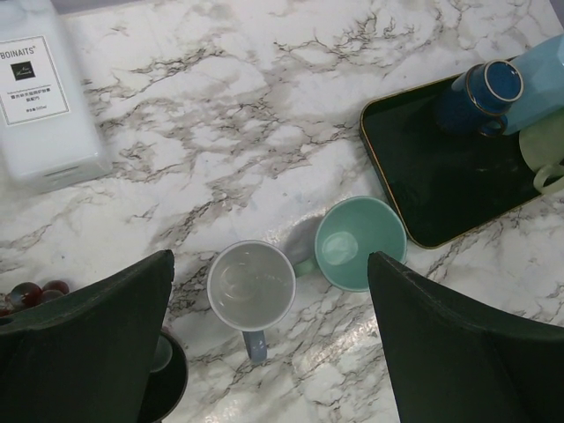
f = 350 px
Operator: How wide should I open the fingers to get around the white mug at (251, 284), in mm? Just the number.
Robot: 66
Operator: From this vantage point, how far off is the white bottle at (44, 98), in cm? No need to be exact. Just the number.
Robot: 29
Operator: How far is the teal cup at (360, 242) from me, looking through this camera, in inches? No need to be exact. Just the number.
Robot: 15
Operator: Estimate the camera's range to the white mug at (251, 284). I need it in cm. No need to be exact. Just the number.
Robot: 33
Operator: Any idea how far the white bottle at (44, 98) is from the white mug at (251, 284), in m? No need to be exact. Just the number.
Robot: 0.24
